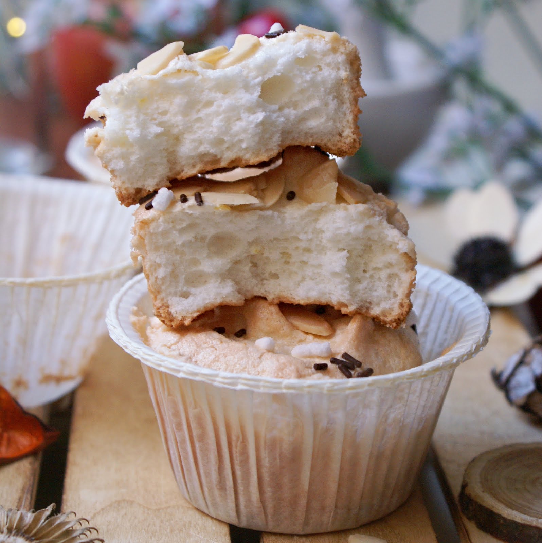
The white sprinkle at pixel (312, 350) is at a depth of 20.6 cm.
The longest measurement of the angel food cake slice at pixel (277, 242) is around 5.5 cm.
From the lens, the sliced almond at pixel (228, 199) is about 20.5 cm away.
